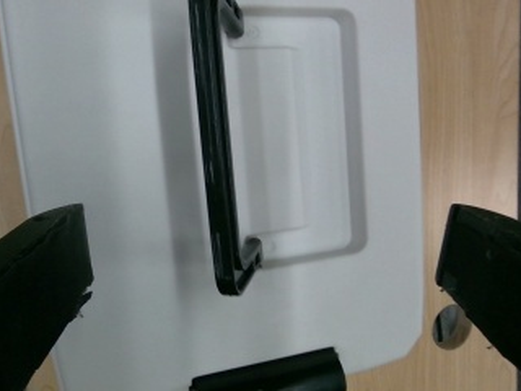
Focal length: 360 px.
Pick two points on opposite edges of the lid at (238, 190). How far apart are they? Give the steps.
True size ≈ 16.9 cm
Edge pixels: (29, 197), (419, 185)
Size in pixels = √((419 − 29)² + (197 − 185)²) = 390 px
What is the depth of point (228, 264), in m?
0.112
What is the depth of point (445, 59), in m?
0.335
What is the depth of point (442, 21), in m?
0.331
